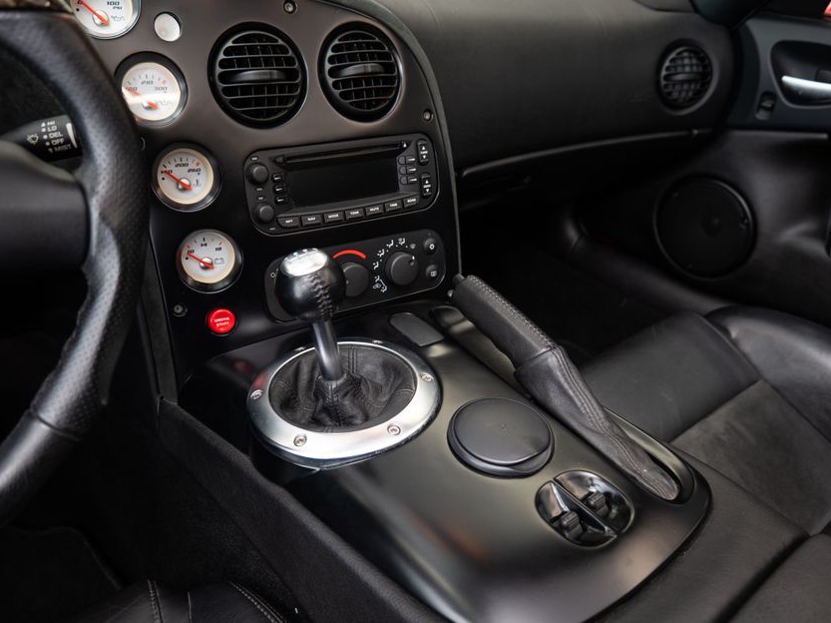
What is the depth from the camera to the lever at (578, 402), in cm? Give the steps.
Edge pixels: (454, 277), (676, 499)
Actual span across the line of sight ≈ 22.6 cm
Span in pixels = √((676 − 454)² + (499 − 277)²) = 314 px
Focal length ≈ 570 px
Depth = focal length × actual span / span in pixels = 570 × 22.6 / 314 = 41.0 cm
